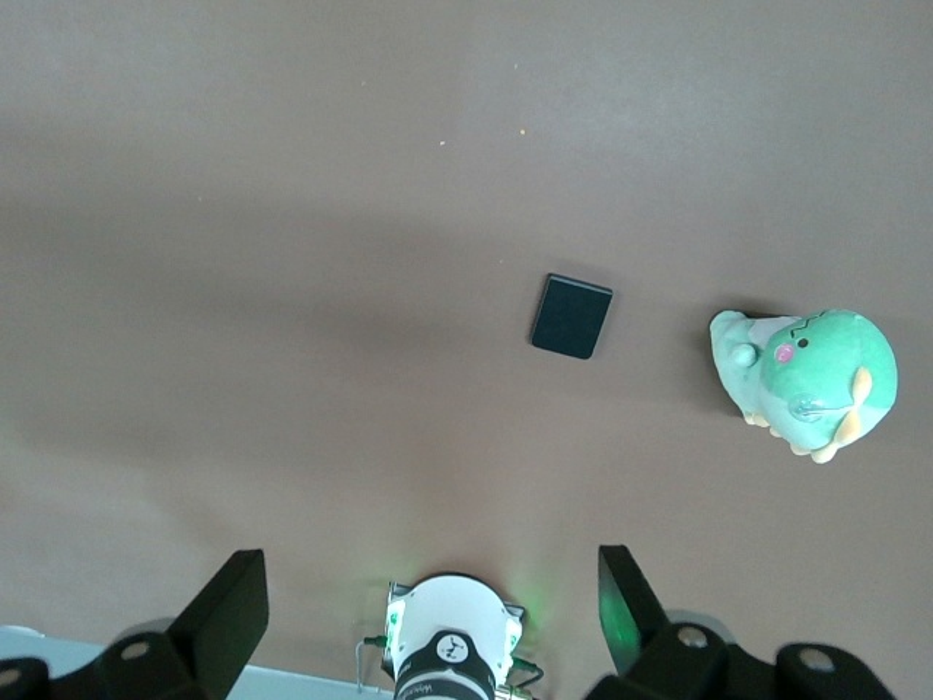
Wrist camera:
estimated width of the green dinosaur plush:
16.3 cm.
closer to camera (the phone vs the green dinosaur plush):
The green dinosaur plush.
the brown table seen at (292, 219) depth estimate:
62.1 cm.
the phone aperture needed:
7.5 cm.
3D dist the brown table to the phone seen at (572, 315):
32.7 cm.
